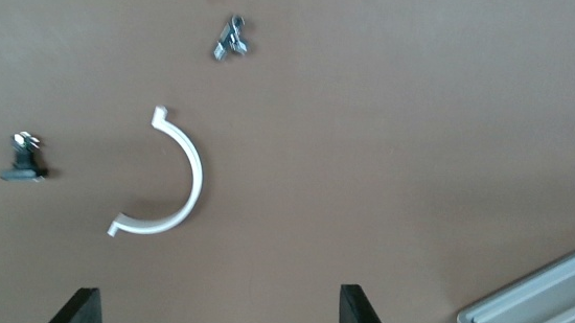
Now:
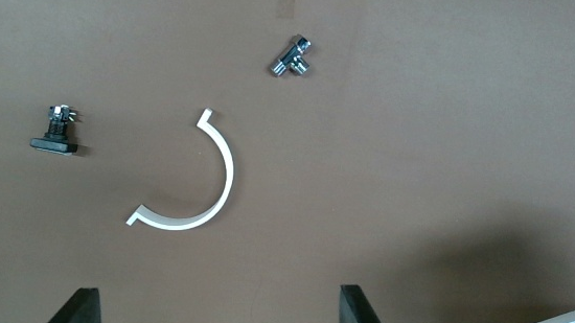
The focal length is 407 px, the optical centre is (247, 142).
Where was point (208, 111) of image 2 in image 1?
[161, 109]
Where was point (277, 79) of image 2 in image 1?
[222, 63]
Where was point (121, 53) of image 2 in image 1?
[67, 71]
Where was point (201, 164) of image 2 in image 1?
[167, 163]
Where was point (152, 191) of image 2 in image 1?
[127, 199]
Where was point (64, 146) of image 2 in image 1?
[33, 173]
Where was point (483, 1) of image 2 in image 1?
out of view
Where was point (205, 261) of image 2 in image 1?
[193, 257]
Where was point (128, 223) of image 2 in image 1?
[109, 234]
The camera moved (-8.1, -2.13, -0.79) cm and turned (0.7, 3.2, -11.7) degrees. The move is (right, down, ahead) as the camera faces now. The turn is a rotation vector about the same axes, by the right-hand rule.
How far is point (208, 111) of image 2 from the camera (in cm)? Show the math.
In image 1: (161, 109)
Lens distortion: small
Without the rotation = (161, 109) rotated by (-0.7, -3.2, 11.7) degrees = (145, 94)
Shift in x = 145 - 208 = -63 px
Pixels from centre = 145 - 247 = -102 px
Depth = (focal length · move right - pixels from centre · move ahead) / shift = (407 · (-8.1) - (-102) · (-0.79)) / (-63) = (-3296.7 - 80.58) / (-63) = -3377.28 / (-63) = 53.6 cm
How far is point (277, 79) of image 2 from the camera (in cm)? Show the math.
In image 1: (222, 63)
Lens distortion: small
Without the rotation = (222, 63) rotated by (-0.7, -3.2, 11.7) degrees = (215, 62)
Shift in x = 215 - 277 = -62 px
Pixels from centre = 215 - 247 = -32 px
Depth = (focal length · move right - pixels from centre · move ahead) / shift = (407 · (-8.1) - (-32) · (-0.79)) / (-62) = (-3296.7 - 25.28) / (-62) = -3321.98 / (-62) = 53.6 cm
